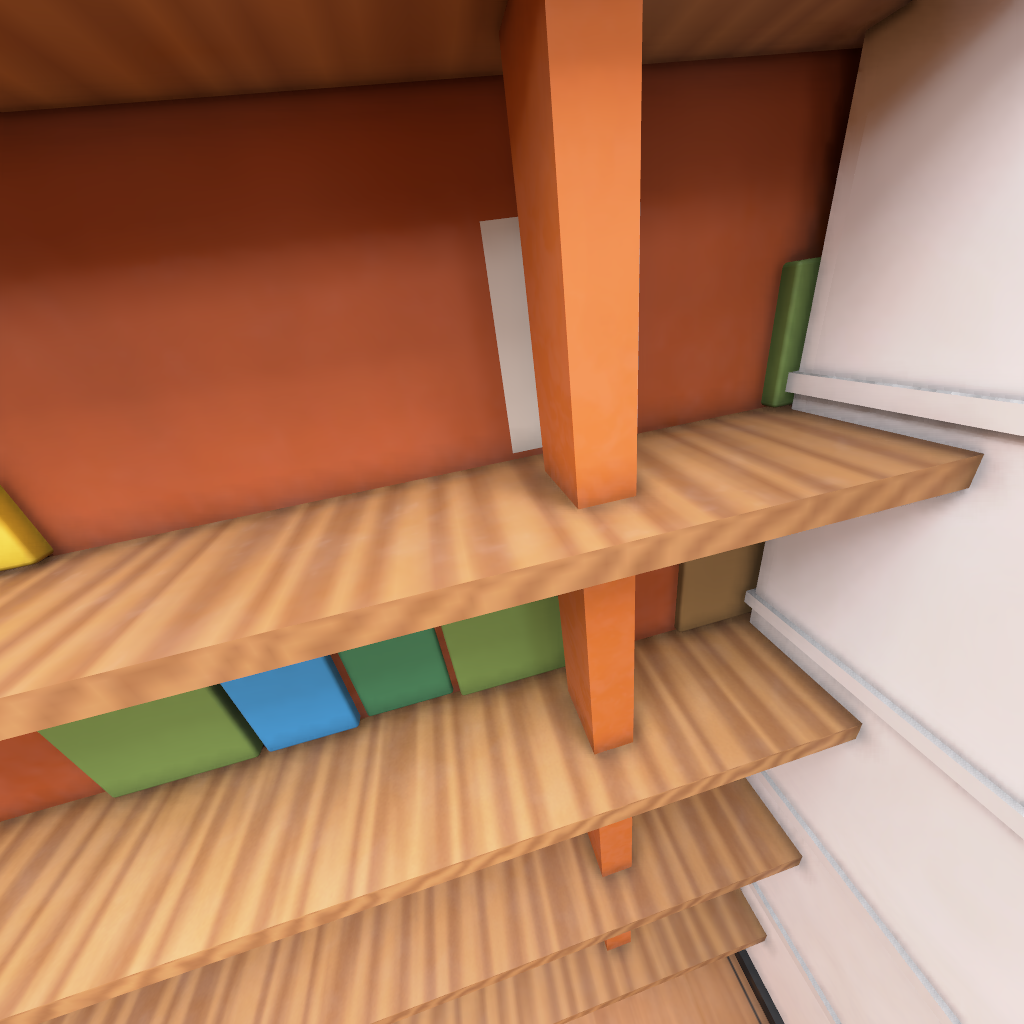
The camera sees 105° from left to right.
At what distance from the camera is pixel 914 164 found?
1.184 feet

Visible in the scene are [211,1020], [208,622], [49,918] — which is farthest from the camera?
[211,1020]

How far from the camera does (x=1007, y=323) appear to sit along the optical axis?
32.6 cm

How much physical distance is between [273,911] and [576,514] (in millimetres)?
580

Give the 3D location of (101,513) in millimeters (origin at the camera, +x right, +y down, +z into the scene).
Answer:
(-463, 2, 437)

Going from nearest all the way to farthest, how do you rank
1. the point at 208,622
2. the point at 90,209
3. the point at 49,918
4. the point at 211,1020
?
1. the point at 208,622
2. the point at 90,209
3. the point at 49,918
4. the point at 211,1020

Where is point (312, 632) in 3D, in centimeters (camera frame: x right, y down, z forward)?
(-14.6, 8.8, 28.4)

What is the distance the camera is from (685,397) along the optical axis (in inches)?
20.95

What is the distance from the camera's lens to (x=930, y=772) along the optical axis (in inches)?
18.43

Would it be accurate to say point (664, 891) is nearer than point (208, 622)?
No

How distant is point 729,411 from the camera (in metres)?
0.557

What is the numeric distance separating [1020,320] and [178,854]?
3.534 ft

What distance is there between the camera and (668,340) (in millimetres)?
493

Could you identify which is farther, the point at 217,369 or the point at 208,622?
the point at 217,369

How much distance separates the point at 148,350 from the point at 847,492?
0.672 metres

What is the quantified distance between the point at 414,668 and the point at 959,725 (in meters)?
0.682

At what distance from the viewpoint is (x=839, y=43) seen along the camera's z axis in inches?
15.31

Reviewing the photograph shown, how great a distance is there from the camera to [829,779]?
0.623 m

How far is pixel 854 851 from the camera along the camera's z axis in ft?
1.990

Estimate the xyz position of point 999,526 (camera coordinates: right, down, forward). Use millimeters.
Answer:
(451, 13, 359)

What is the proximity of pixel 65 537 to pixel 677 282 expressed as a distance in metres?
0.768

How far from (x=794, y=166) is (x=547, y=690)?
30.40 inches

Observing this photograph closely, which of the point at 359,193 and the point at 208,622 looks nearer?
the point at 208,622
